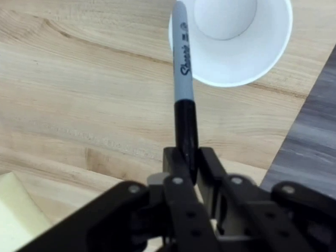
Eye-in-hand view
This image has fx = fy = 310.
Guess how far the marker at (183, 59) is from the lens.
0.191 meters

Straight-line distance, the cup at (264, 47) to the surface at (130, 58)?
0.150 meters

Please tell me the depth of the surface at (130, 58) as seen from the camera.
0.374 meters

Which lies at the greater depth: the surface at (76, 177) or the cup at (264, 47)?
The surface at (76, 177)

What depth does the camera see the surface at (166, 143) at?
0.428 meters

dist the surface at (164, 196) to the surface at (244, 93)?
0.286 meters

How much farther from the camera is the surface at (305, 180) than the surface at (164, 196)?
1.414 meters

which one is more distant the surface at (335, 159) or the surface at (244, 93)
The surface at (335, 159)

